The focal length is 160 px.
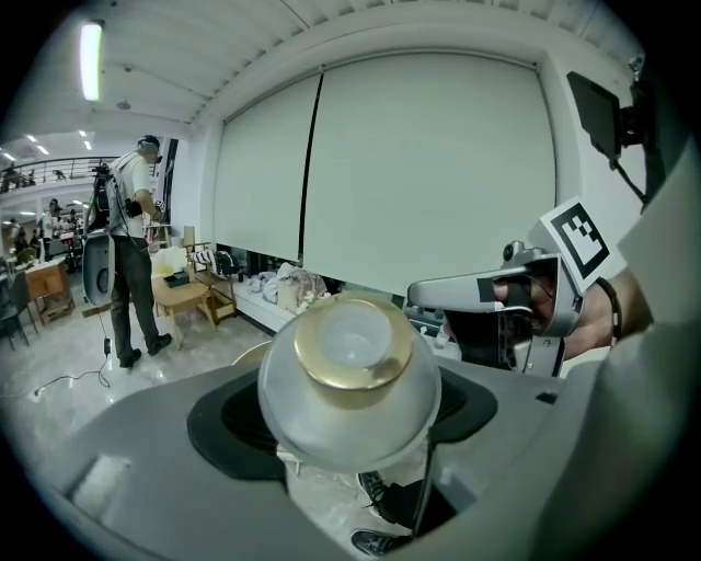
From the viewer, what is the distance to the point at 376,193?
1027 mm

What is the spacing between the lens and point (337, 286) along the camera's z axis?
163.6 cm

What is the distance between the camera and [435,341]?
1.064 meters

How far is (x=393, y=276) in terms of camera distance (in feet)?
3.588

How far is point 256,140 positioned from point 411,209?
5.893 ft

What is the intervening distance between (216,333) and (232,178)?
1.837 meters

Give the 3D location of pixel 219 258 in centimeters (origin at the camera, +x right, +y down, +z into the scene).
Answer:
(-130.9, -18.7, 141.1)

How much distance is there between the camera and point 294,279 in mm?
1265

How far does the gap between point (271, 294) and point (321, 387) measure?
142.1 centimetres

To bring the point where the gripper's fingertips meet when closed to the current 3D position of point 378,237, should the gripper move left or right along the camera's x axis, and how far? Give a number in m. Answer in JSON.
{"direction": "right", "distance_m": 0.183}

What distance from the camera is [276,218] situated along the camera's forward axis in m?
1.416

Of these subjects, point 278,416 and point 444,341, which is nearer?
point 278,416

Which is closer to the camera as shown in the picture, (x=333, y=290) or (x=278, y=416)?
(x=278, y=416)

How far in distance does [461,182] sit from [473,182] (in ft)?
0.244

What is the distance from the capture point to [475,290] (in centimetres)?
11.1

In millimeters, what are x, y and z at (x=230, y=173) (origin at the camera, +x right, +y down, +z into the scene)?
(-1519, -1314, 1638)

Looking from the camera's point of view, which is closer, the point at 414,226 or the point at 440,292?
the point at 440,292

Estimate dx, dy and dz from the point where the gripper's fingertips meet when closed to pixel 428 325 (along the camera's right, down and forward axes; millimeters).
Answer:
(621, 341, 1111)

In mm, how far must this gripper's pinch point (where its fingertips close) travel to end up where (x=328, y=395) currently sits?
49

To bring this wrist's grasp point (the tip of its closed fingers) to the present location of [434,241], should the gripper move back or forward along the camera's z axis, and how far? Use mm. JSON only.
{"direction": "forward", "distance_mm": 833}

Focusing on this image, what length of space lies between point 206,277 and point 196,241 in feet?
3.282

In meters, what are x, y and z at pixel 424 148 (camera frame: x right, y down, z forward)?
(0.466, -0.804, 0.833)

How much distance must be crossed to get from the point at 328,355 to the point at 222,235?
2.600m

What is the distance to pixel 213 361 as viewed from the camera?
1064 mm

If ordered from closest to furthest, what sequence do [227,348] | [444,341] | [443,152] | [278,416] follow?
1. [278,416]
2. [443,152]
3. [444,341]
4. [227,348]

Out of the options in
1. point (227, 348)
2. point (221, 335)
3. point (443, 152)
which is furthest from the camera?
point (221, 335)

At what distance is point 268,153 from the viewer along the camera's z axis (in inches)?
51.93
